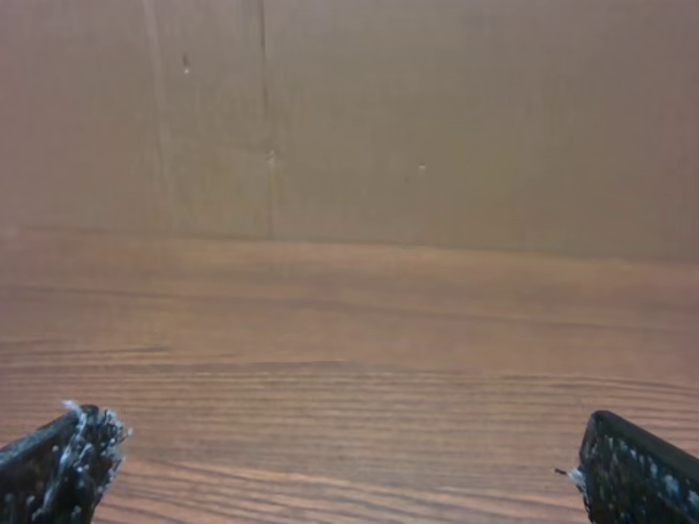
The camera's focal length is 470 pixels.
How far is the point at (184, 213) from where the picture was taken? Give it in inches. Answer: 25.8 in
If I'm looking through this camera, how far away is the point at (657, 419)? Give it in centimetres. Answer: 34.9 cm
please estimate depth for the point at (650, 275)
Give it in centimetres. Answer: 56.0 cm
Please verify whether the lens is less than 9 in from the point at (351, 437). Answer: no
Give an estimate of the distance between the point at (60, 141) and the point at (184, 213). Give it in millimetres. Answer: 185 mm
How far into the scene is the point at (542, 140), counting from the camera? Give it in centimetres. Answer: 55.9 cm
